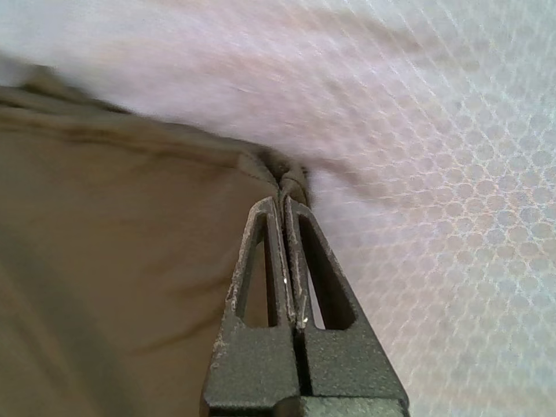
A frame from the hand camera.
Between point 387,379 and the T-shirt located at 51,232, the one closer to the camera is point 387,379.
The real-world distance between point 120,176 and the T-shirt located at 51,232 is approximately 5.5 cm.
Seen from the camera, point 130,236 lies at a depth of 19.0 cm.
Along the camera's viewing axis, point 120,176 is 18.8 cm out.
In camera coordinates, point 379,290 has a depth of 18.1 cm.
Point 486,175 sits 16.6 cm from the camera.
